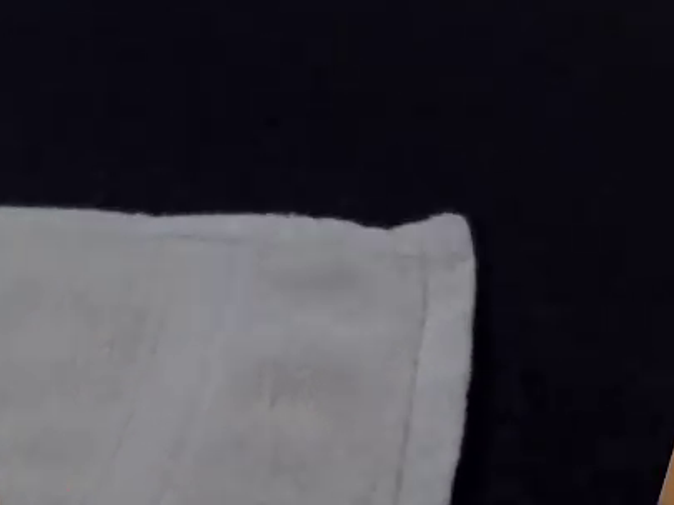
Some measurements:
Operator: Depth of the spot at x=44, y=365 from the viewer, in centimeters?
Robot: 24.9
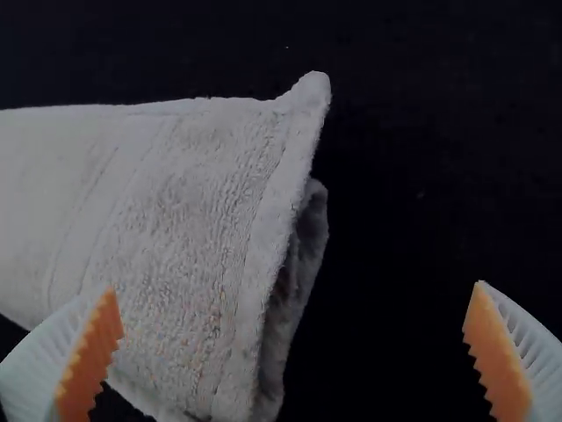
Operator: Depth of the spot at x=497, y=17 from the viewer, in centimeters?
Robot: 16.2
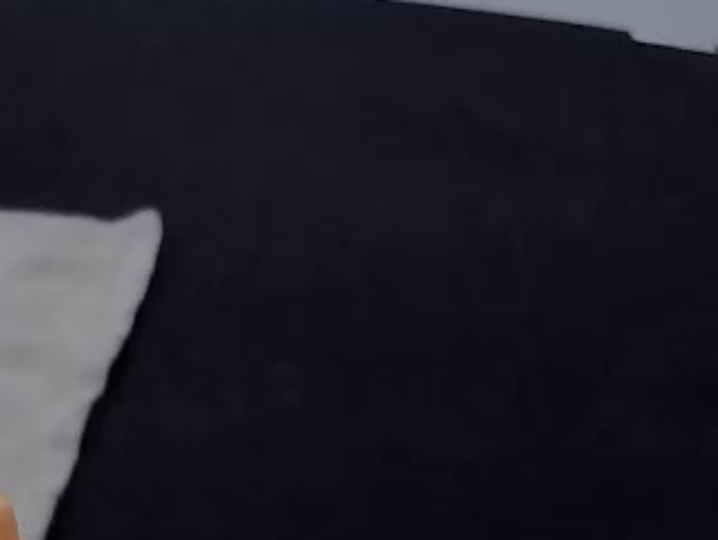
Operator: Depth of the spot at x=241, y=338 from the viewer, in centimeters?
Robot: 48.0
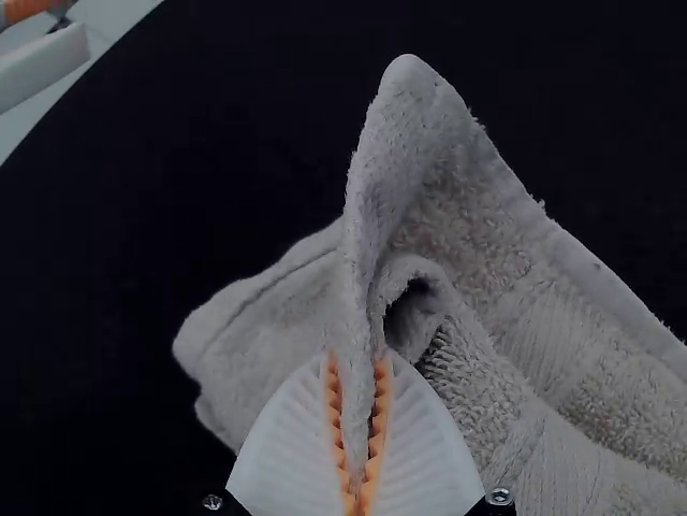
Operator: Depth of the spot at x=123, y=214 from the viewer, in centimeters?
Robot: 29.3
